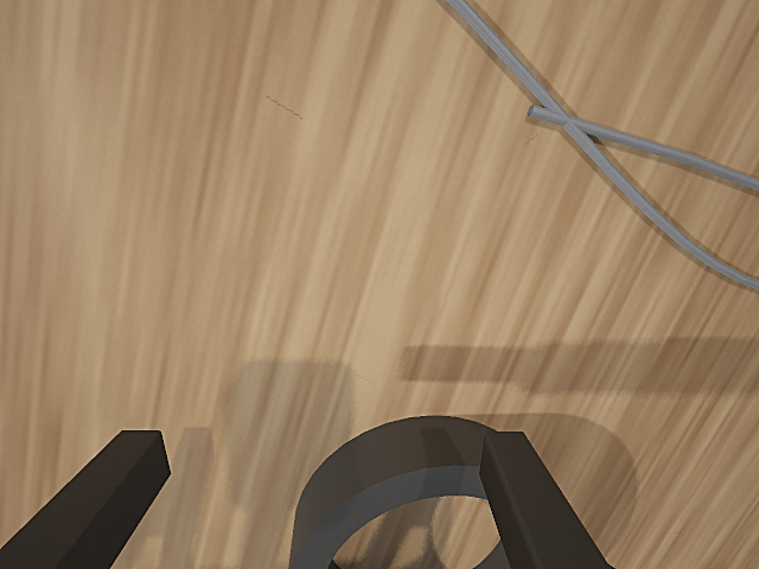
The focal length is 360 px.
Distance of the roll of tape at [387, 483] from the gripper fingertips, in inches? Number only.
1.5

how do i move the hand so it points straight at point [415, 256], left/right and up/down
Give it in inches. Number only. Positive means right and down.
[0.9, -1.3]

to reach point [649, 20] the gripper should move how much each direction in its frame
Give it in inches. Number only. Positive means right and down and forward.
[3.5, -3.9, 2.3]

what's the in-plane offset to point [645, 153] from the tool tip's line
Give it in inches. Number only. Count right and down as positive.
[3.8, -2.5]

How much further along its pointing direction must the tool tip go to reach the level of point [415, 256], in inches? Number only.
1.8

